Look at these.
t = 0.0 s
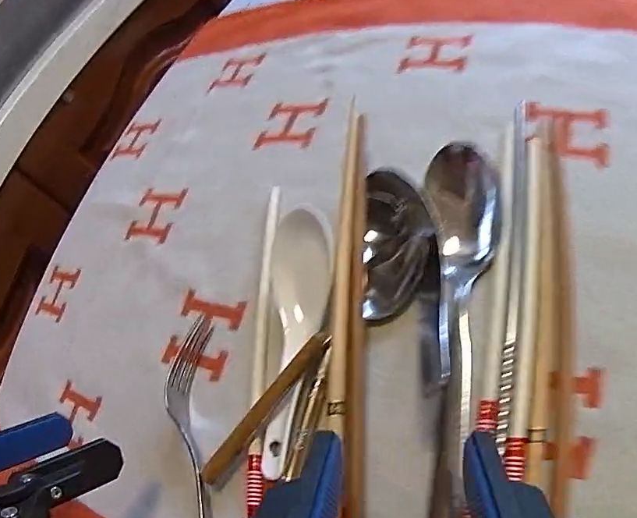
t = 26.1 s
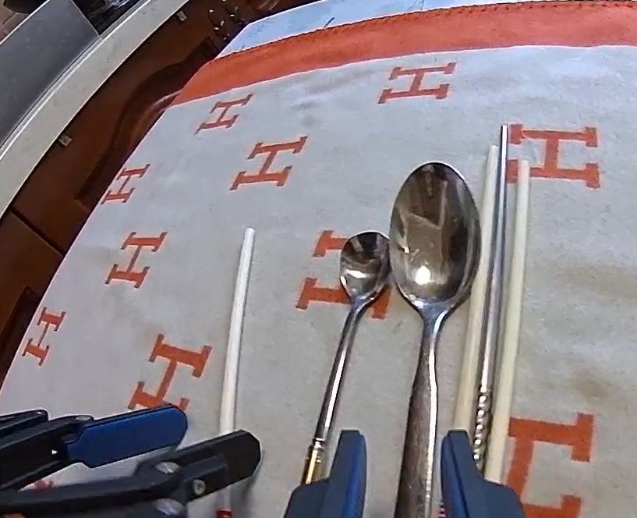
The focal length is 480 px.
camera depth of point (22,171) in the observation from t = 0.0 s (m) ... 0.407
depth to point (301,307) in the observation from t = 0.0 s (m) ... 0.224
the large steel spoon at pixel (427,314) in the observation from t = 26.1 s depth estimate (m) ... 0.178
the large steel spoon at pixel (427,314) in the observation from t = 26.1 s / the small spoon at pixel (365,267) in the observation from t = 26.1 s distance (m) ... 0.038
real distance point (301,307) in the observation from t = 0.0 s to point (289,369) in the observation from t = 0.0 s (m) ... 0.034
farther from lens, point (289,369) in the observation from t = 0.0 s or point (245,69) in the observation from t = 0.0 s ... point (245,69) in the observation from t = 0.0 s
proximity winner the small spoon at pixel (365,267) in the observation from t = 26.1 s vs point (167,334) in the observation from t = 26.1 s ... small spoon at pixel (365,267) in the observation from t = 26.1 s
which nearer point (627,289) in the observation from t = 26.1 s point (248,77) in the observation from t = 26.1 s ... point (627,289) in the observation from t = 26.1 s
